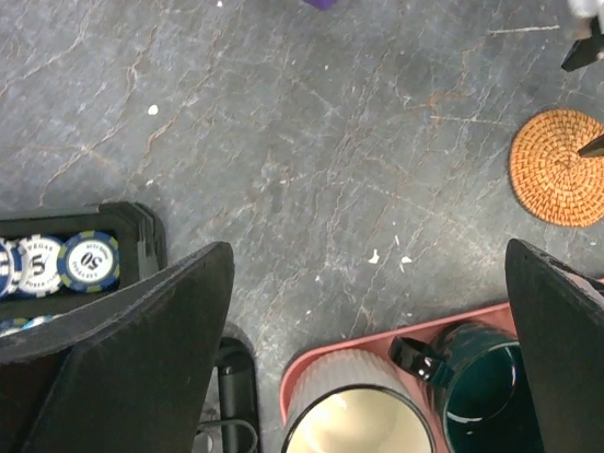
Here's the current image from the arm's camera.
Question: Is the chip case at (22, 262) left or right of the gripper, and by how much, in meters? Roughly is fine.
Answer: Left by 0.22 m

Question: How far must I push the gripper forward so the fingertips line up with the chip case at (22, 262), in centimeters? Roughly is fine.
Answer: 8 cm

